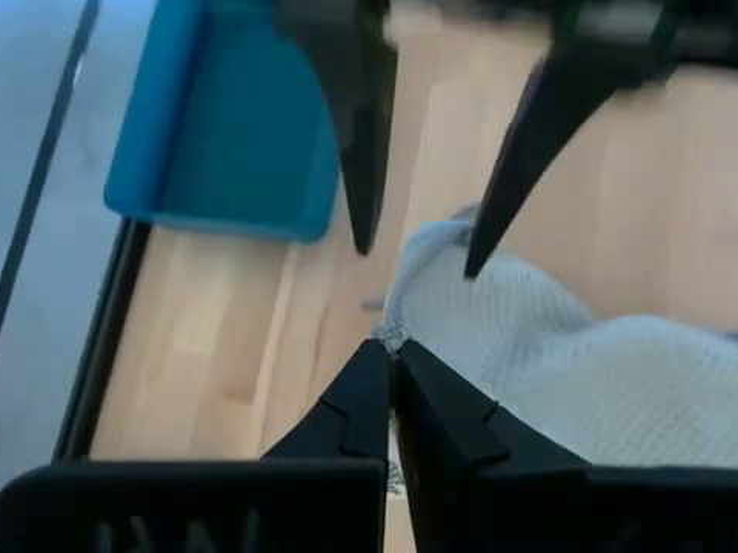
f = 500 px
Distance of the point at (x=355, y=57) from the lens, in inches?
Around 5.8 inches.

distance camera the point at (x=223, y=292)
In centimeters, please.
Around 43.5 centimeters.

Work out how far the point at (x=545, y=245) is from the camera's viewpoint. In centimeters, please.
Around 37.6 centimeters.

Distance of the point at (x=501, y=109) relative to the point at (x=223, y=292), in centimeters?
Around 28.2 centimeters.

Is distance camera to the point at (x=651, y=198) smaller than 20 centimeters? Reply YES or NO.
NO.

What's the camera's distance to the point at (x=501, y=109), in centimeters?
Around 41.1 centimeters.

